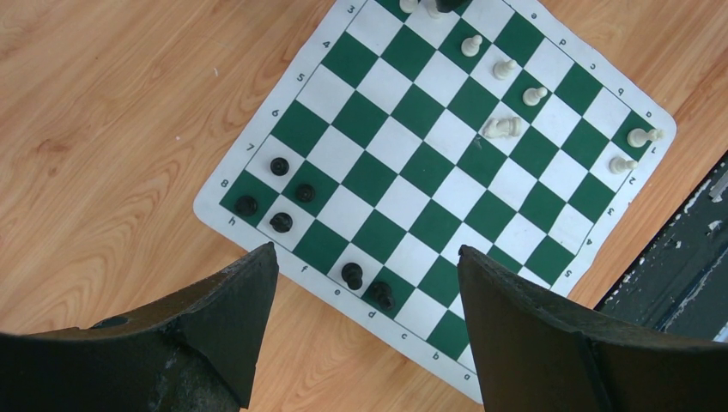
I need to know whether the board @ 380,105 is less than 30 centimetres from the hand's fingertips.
yes
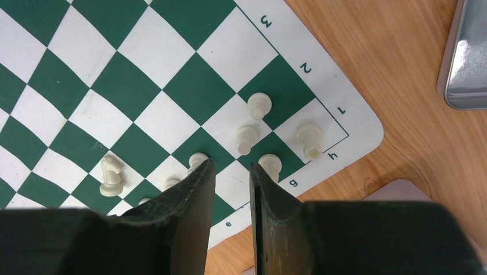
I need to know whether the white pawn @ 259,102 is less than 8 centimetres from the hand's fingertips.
yes
